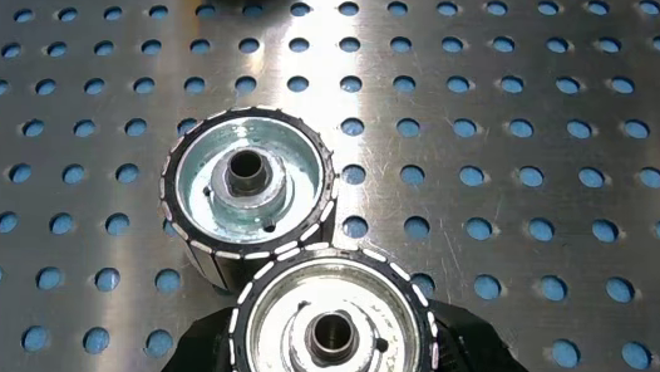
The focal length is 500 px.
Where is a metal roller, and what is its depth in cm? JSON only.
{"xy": [247, 179], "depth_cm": 10.1}
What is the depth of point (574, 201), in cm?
12.5
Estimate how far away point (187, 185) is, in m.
0.105
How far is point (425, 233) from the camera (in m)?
0.123
